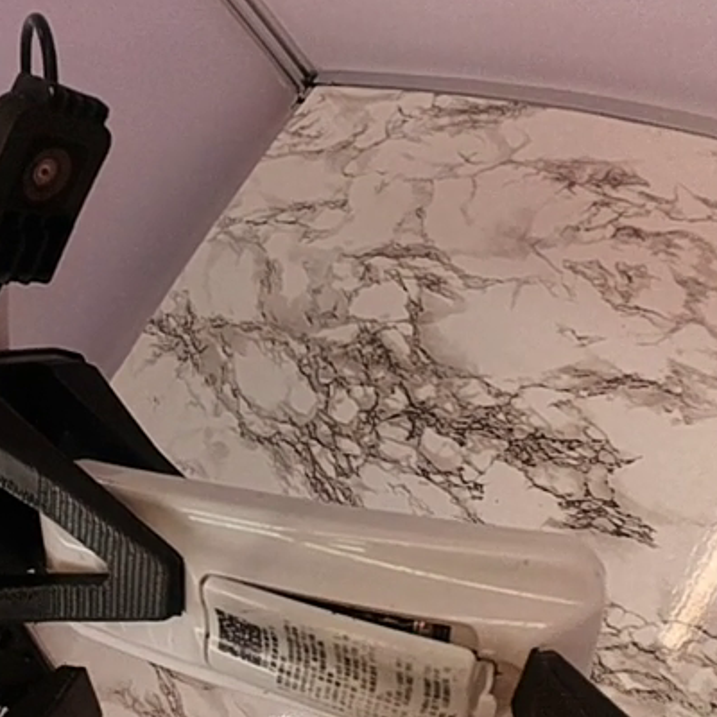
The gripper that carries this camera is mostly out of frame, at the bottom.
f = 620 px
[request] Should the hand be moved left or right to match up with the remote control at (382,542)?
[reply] right
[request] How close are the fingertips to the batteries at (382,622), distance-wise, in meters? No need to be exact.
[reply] roughly 0.02 m
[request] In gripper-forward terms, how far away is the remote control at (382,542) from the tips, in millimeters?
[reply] roughly 24 mm
